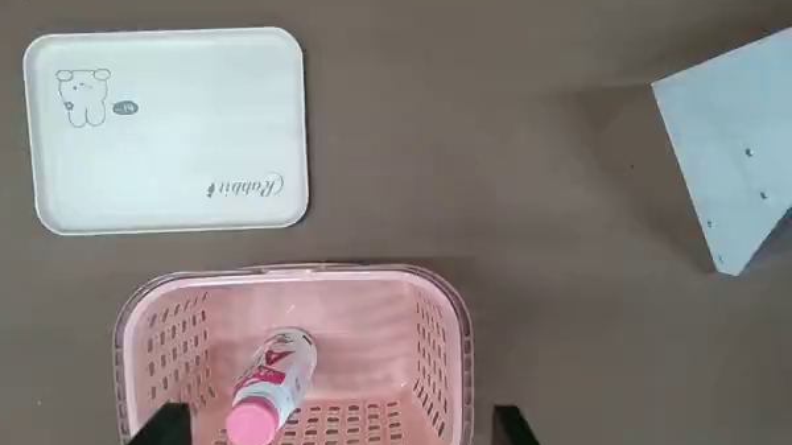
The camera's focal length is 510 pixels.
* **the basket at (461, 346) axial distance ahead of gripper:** 0.266 m
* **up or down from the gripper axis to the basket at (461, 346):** Down
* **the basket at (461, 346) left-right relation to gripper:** Right
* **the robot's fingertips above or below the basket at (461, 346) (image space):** Below
